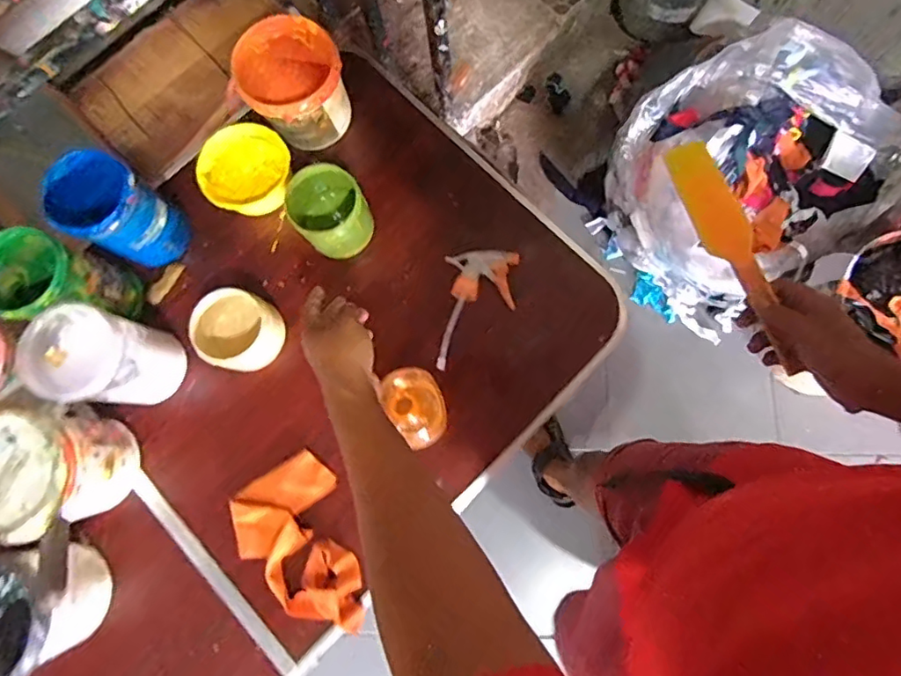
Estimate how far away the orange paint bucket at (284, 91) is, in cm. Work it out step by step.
Edges: (296, 15), (297, 149)
Real size ≈ 17.5 cm
Size in the image = √((297 − 296)² + (149 − 15)²) = 134 px
Focal length ≈ 560 px
Depth = focal length × real size / size in the image = 560 × 17.5 / 134 = 73.1 cm
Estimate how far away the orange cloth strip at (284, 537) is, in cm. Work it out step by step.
Edges: (301, 450), (351, 633)
Real size ≈ 22.3 cm
Size in the image = √((351 − 301)² + (633 − 450)²) = 190 px
Depth = focal length × real size / size in the image = 560 × 22.3 / 190 = 65.7 cm
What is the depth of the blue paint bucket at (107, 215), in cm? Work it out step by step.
Edges: (43, 177), (191, 239)
Real size ≈ 19.6 cm
Size in the image = √((191 − 43)² + (239 − 177)²) = 160 px
Depth = focal length × real size / size in the image = 560 × 19.6 / 160 = 68.6 cm
